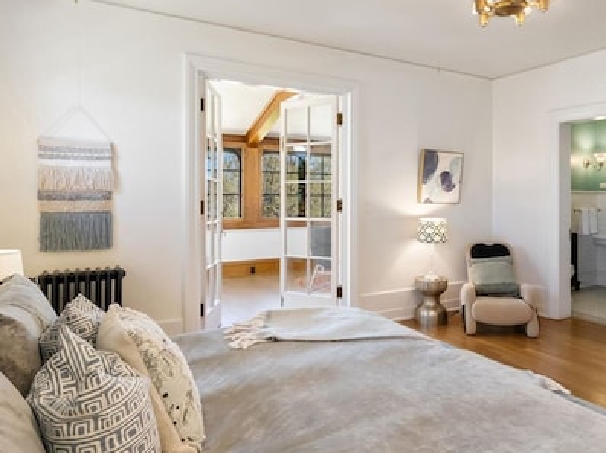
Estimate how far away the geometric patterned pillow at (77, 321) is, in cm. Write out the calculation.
Edge pixels: (92, 302), (42, 361)
True size ≈ 23.7 cm
Size in pixels = √((92 − 42)² + (361 − 302)²) = 77 px
Focal length ≈ 440 px
Distance from the camera = focal length × true size ÷ size in pixels = 440 × 23.7 ÷ 77 = 135.4 cm
